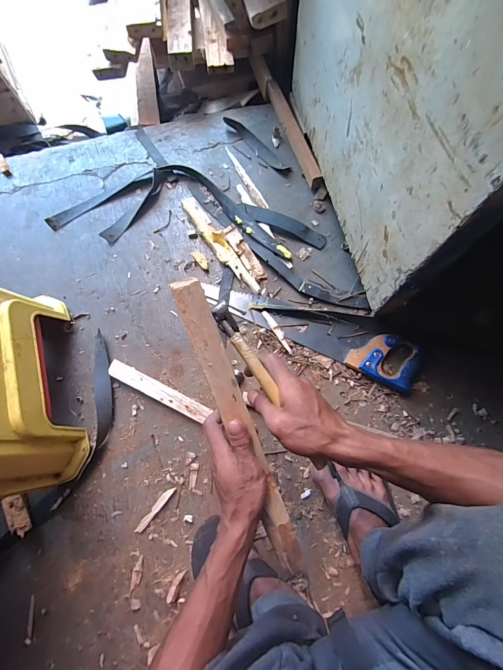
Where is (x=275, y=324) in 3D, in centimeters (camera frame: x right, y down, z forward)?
(4.9, -2.2, 66.4)

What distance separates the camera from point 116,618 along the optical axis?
1.817 ft

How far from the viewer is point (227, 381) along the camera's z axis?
1.200 ft

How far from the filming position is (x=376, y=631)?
0.41 m

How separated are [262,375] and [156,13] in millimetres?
861

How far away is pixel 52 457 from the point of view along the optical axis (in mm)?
548

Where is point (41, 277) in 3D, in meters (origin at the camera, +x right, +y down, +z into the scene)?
(-0.462, -0.127, 0.705)

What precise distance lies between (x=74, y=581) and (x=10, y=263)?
0.64 meters

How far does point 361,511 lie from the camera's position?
545 millimetres

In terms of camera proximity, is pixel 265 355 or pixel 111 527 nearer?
pixel 265 355

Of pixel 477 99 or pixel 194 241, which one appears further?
pixel 194 241

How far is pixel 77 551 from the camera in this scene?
57.4cm

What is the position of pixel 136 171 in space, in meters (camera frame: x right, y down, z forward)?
(-0.277, -0.392, 0.763)

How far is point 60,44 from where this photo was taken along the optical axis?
107.2 cm

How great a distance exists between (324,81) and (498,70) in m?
0.41

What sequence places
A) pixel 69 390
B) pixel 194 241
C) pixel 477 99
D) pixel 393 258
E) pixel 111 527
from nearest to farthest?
1. pixel 477 99
2. pixel 393 258
3. pixel 111 527
4. pixel 69 390
5. pixel 194 241

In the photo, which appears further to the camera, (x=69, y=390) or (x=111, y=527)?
(x=69, y=390)

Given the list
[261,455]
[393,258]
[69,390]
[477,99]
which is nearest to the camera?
[477,99]

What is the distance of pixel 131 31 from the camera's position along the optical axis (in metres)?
0.70

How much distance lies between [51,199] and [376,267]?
0.74 meters

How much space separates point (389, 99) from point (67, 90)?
1079mm

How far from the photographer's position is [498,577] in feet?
0.70

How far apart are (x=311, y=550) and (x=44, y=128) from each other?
1282mm
